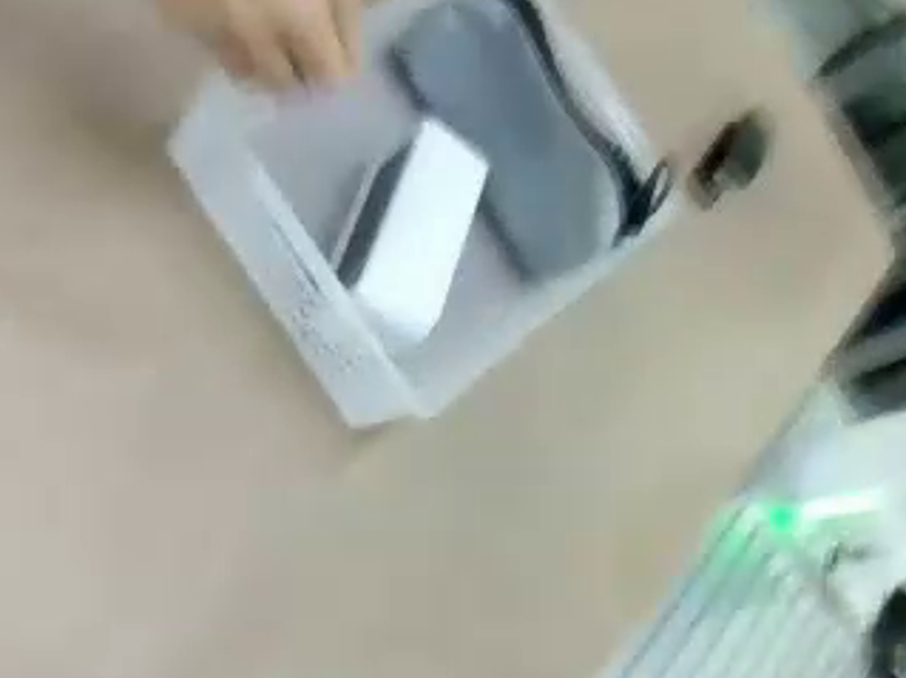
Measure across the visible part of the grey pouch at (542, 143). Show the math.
Physical size ≈ 18.9 cm
Edges: (447, 0), (611, 245)
Apparent size = √((611 − 447)² + (245 − 0)²) = 295 px
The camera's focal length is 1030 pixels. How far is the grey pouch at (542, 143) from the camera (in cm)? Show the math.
Distance from the camera = focal length × physical size / apparent size = 1030 × 18.9 / 295 = 66.0 cm
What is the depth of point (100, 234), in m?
0.506
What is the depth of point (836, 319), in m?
0.940
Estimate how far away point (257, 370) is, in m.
0.548
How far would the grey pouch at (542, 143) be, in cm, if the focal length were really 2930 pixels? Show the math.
Distance from the camera = focal length × physical size / apparent size = 2930 × 18.9 / 295 = 187.7 cm
